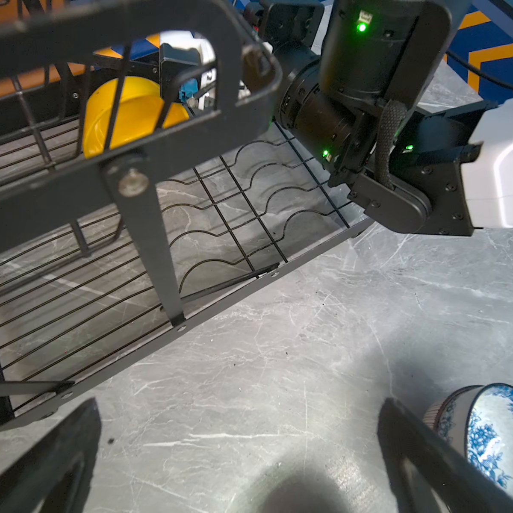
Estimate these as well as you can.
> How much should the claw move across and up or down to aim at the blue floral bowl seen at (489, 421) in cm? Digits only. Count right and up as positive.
23.1, -16.3
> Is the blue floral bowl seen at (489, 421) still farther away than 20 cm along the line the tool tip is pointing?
No.
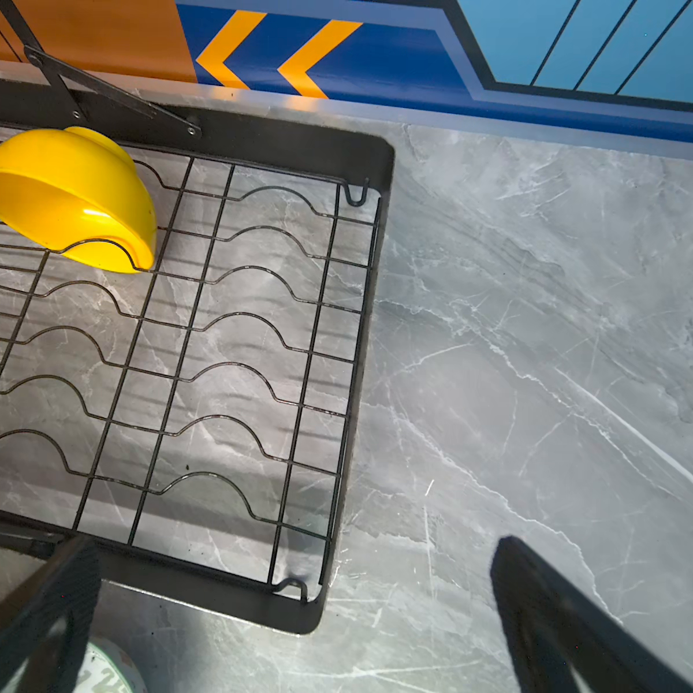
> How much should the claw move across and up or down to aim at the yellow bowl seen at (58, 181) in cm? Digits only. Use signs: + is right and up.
-13.3, 6.1
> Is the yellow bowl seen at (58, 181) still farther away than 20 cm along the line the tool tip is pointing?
No.
